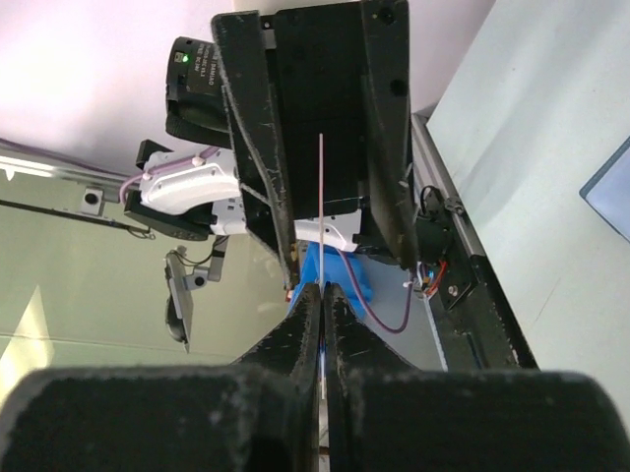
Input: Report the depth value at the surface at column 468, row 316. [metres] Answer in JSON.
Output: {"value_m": 0.548}
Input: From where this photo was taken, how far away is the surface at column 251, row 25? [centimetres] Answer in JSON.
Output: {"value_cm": 18.3}
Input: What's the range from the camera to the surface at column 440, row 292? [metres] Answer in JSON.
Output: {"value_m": 0.609}
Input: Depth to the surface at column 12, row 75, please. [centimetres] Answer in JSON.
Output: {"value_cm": 72.9}
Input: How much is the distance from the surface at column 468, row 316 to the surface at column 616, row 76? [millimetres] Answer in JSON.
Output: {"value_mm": 313}
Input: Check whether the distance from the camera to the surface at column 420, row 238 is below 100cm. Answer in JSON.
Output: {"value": true}
